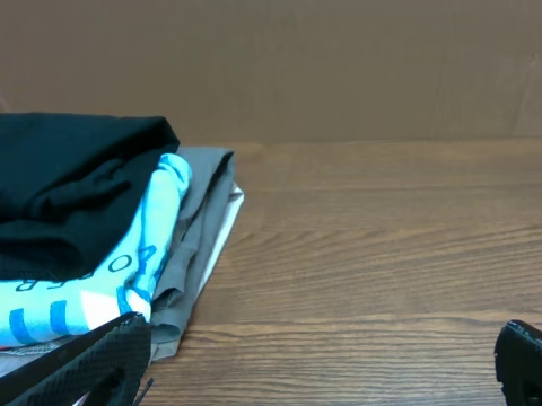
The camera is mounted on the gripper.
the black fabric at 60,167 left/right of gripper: left
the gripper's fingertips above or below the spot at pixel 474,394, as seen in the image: above
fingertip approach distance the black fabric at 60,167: 183 mm
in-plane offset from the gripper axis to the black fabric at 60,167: left: 197 mm / down: 22 mm
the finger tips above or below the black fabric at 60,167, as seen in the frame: below
